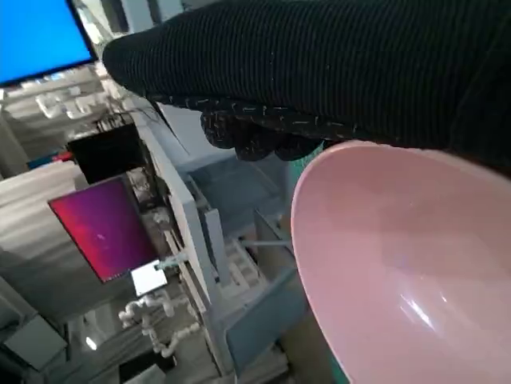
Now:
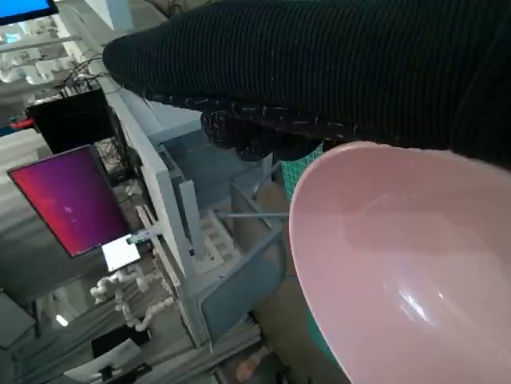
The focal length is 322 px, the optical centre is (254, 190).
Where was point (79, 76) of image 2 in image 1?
[115, 111]
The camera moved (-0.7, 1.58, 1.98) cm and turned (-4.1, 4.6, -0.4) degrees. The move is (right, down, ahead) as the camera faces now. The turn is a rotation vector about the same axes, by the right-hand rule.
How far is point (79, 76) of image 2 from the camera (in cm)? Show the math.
Match in image 1: (115, 111)
Lens distortion: small
Without the rotation = (115, 111) rotated by (4.1, -4.6, 0.4) degrees = (80, 81)
Parallax in y = 81 − 76 = 5 px, too small to triangulate
Depth by eye ≈ 126.6 cm
